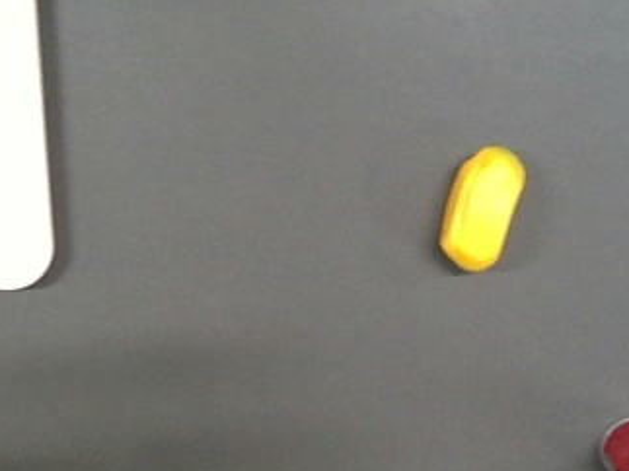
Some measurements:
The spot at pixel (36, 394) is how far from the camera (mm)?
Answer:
562
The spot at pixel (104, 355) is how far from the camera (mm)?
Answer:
556
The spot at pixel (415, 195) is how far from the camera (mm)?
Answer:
530
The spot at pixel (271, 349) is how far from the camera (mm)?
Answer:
550
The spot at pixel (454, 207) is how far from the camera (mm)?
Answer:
499
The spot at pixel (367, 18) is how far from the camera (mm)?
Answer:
516
